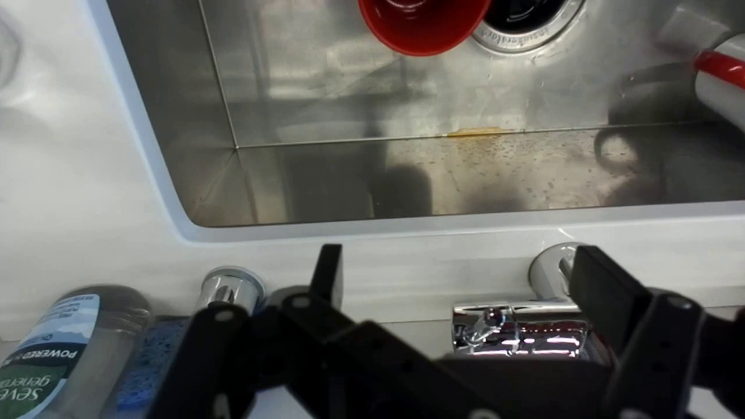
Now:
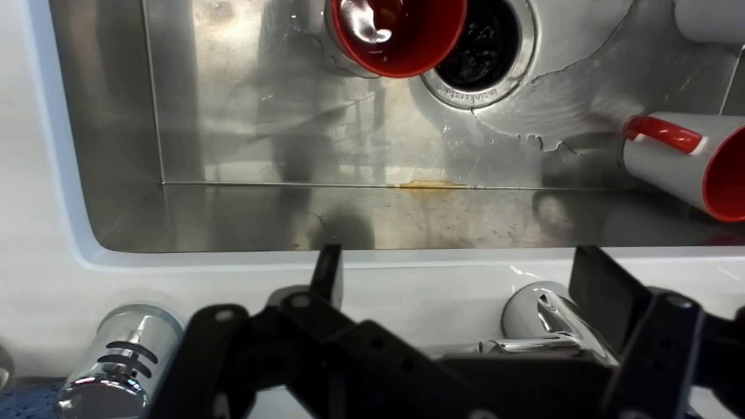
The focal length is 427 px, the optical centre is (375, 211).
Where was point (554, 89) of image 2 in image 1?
[614, 21]
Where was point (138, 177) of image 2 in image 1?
[216, 148]
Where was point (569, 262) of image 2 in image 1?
[595, 225]
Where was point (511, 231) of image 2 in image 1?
[547, 189]
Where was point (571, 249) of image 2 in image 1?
[602, 209]
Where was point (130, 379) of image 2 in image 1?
hidden
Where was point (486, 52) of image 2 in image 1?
out of view
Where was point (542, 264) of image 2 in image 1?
[568, 227]
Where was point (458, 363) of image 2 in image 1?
on the gripper
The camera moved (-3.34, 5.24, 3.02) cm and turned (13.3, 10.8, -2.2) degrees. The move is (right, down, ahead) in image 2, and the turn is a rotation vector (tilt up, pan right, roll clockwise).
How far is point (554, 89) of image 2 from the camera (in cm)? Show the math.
In image 1: (614, 21)
Lens distortion: small
With the camera's turn undone = (614, 21) rotated by (-13.3, -10.8, 2.2) degrees = (510, 147)
Shift in y = 147 − 89 = 58 px
Pixels from centre = 147 − 211 = -64 px
Depth = (focal length × move down − pixels from centre × move ahead) ÷ shift = (427 × 5.24 − (-64) × 3.02) ÷ 58 = (2237.48 − (-193.28)) ÷ 58 = 2430.76 ÷ 58 = 41.9 cm
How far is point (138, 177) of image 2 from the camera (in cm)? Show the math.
In image 1: (216, 148)
Lens distortion: small
With the camera's turn undone = (216, 148) rotated by (-13.3, -10.8, 2.2) degrees = (119, 238)
Shift in y = 238 − 177 = 61 px
Pixels from centre = 238 − 211 = 27 px
Depth = (focal length × move down − pixels from centre × move ahead) ÷ shift = (427 × 5.24 − 27 × 3.02) ÷ 61 = (2237.48 − 81.54) ÷ 61 = 2155.94 ÷ 61 = 35.3 cm
